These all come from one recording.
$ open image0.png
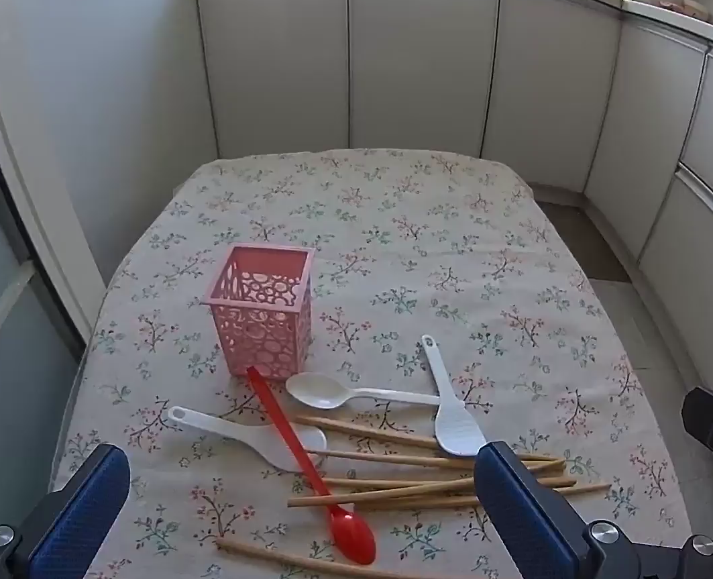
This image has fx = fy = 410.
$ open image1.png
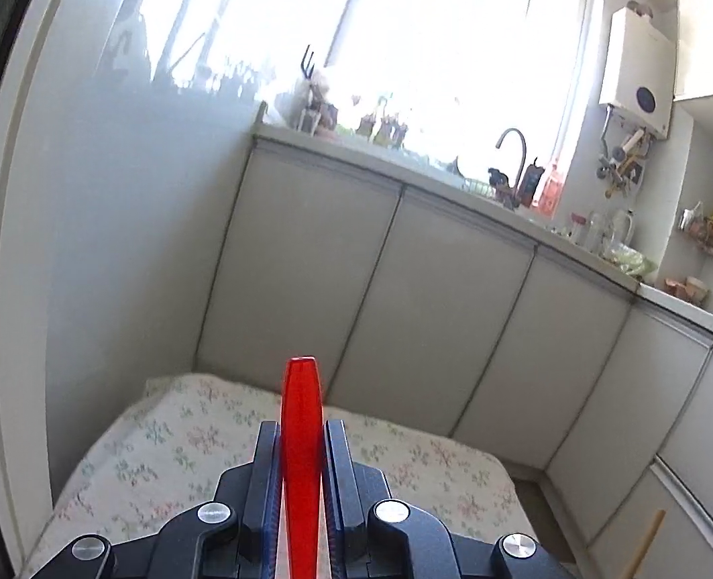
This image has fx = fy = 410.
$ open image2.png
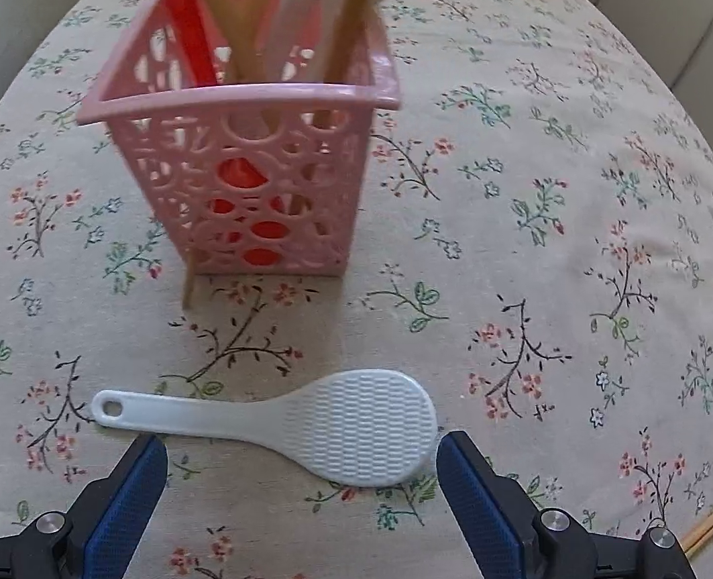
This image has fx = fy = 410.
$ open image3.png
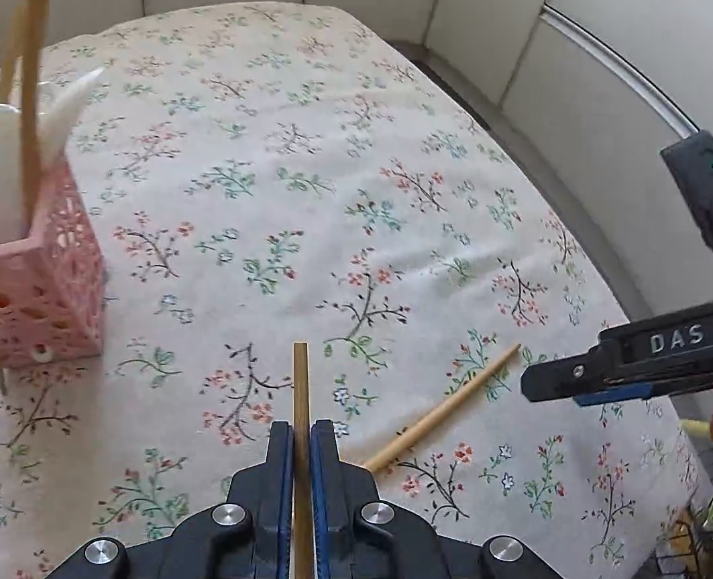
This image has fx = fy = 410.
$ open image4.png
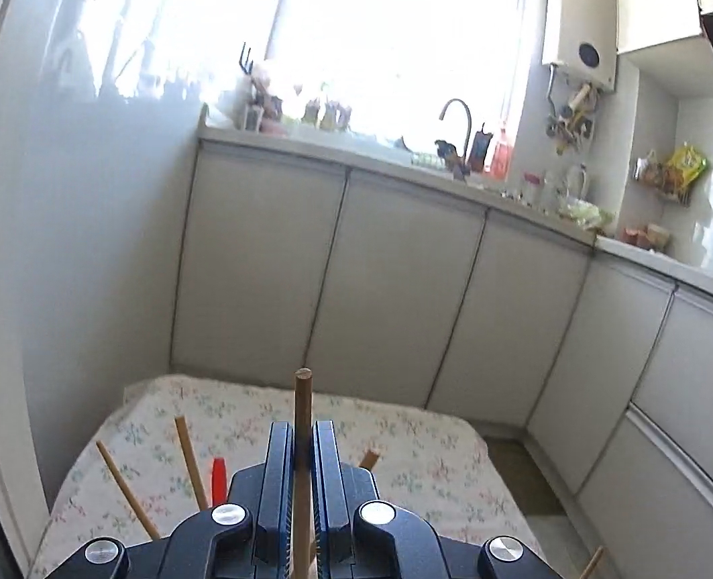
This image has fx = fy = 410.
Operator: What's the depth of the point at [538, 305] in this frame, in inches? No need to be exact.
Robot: About 47 inches.
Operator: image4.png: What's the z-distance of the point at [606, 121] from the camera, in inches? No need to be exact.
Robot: About 59 inches.
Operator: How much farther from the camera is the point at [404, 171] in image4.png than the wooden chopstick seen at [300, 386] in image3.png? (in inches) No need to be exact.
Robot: 36 inches.
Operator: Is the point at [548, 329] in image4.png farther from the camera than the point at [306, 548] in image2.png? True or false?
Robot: True.
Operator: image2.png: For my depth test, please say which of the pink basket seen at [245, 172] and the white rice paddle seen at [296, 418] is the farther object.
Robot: The white rice paddle.
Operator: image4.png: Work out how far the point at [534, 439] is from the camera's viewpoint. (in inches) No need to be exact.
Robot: About 50 inches.
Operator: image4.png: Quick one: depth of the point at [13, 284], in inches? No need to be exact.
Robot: About 9 inches.
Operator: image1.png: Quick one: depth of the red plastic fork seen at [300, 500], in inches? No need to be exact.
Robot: About 4 inches.
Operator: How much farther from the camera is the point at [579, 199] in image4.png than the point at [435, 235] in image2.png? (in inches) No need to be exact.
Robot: 52 inches.
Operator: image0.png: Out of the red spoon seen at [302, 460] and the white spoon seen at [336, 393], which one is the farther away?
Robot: The white spoon.
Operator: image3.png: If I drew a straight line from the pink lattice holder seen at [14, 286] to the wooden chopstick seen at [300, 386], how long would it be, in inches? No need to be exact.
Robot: About 5 inches.
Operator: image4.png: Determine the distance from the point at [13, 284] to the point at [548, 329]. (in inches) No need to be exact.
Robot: About 53 inches.
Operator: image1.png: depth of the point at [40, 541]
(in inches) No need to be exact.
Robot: About 9 inches.
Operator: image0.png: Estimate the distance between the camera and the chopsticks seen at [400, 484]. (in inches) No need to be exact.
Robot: About 12 inches.
